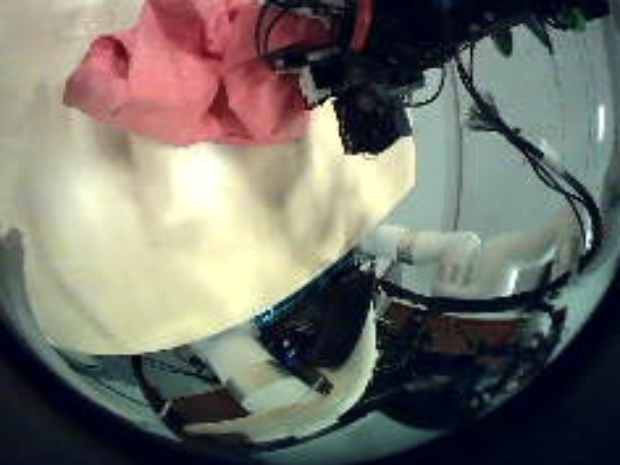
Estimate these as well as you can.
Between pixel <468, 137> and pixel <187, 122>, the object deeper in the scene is pixel <468, 137>.
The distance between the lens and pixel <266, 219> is three hundred seven millimetres.
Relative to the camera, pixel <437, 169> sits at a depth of one thousand seventy-six millimetres.
